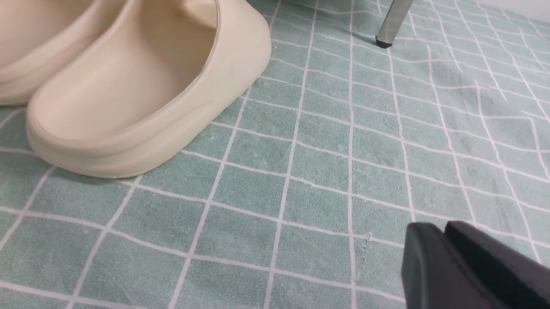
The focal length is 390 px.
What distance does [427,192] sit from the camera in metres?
0.282

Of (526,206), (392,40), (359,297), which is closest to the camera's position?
(359,297)

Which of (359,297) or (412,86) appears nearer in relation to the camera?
(359,297)

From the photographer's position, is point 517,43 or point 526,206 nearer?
point 526,206

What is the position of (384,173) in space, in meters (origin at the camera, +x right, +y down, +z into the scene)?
(0.081, 0.012, 0.287)

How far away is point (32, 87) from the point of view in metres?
0.272

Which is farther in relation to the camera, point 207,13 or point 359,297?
point 207,13

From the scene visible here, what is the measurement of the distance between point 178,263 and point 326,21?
341 mm

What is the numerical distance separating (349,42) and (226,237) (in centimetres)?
28.7

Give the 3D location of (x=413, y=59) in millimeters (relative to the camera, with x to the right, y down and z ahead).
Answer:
(152, -108, 428)

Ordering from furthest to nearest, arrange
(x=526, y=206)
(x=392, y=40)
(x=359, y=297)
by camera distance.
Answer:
1. (x=392, y=40)
2. (x=526, y=206)
3. (x=359, y=297)

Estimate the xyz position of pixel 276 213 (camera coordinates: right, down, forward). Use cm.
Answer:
(0.1, 3.5, 24.1)

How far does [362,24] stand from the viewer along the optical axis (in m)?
0.463

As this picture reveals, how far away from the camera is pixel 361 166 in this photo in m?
0.287

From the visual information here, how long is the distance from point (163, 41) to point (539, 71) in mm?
448

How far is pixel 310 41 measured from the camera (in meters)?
0.407

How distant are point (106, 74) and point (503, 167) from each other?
322mm

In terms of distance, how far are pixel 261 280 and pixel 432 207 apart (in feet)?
0.453

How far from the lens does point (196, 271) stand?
204mm

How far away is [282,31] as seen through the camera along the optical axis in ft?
1.350

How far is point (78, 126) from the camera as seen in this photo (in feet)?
0.825

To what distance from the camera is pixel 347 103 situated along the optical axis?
1.120 ft

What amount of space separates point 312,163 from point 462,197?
0.113 meters
